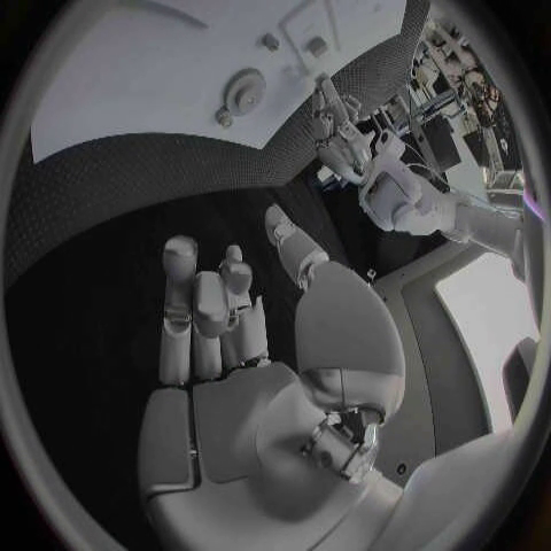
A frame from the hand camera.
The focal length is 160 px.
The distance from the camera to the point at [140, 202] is 8 in.
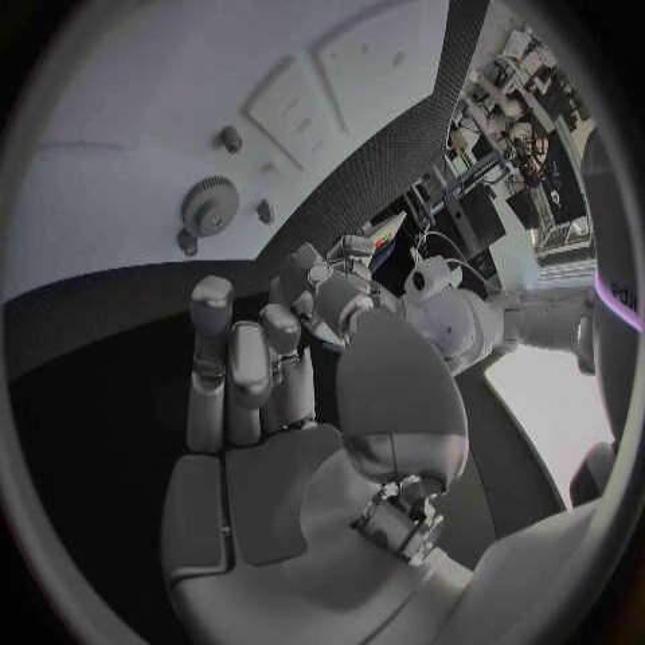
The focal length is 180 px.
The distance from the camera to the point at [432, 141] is 11 in.
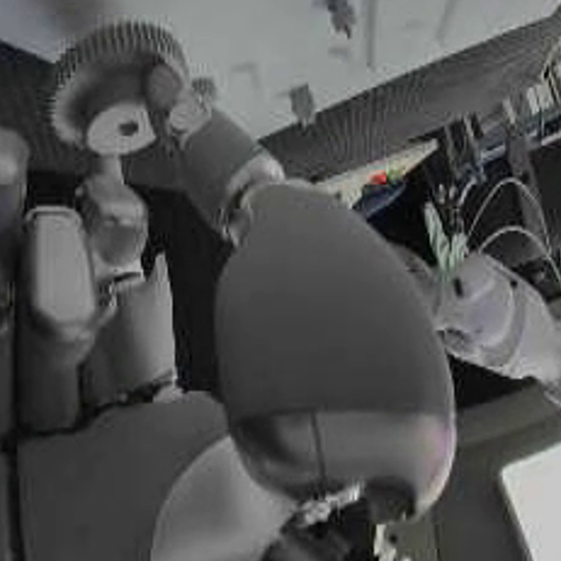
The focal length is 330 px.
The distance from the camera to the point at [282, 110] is 12 in.
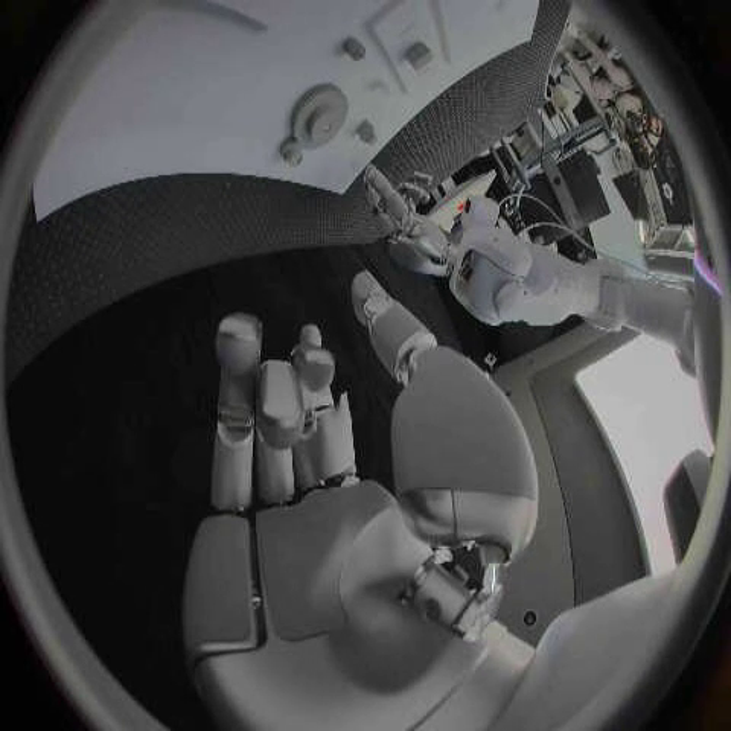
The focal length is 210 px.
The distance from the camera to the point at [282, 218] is 11 in.
